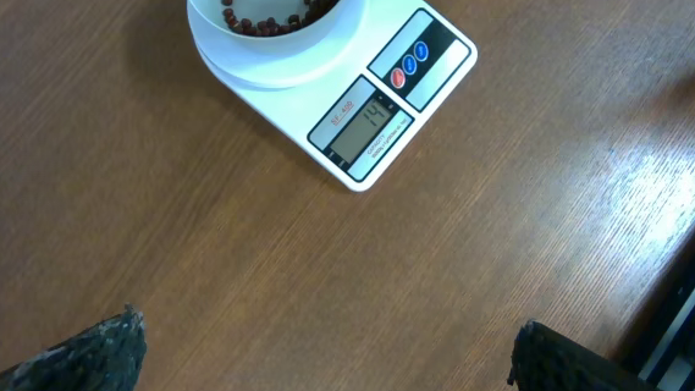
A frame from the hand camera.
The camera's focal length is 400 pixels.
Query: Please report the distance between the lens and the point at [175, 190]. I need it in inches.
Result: About 12.9 inches.
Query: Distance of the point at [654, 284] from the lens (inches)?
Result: About 12.0 inches.
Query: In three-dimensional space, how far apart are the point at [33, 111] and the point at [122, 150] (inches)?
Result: About 3.7 inches.
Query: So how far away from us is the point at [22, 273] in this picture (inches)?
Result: About 12.6 inches.
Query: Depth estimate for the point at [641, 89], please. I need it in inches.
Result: About 12.9 inches.
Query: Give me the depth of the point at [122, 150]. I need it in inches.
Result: About 13.2 inches.
